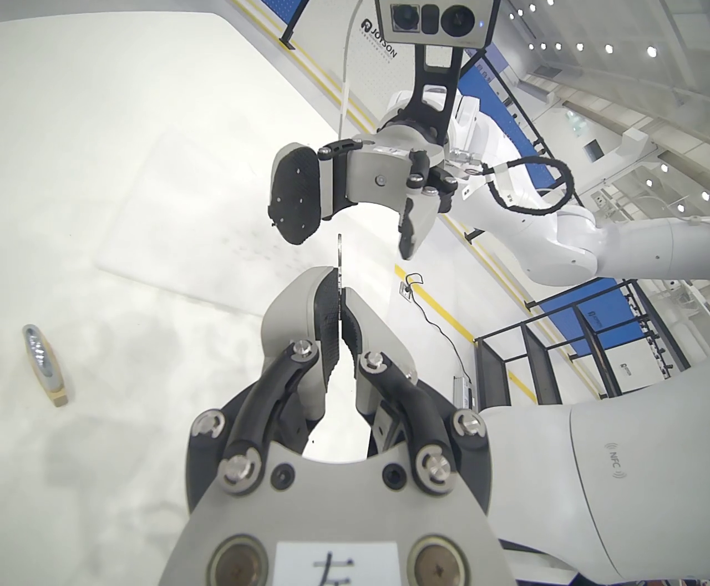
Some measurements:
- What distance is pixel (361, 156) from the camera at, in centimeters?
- Around 18.3 centimeters.
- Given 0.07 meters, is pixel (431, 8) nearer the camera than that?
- No.
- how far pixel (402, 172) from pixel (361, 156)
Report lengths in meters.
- 0.031 meters or so.
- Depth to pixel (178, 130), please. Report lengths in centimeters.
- Pixel (178, 130) sits about 31.3 centimeters away.
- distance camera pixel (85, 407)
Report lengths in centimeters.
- 16.7 centimeters.
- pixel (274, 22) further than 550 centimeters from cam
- No.
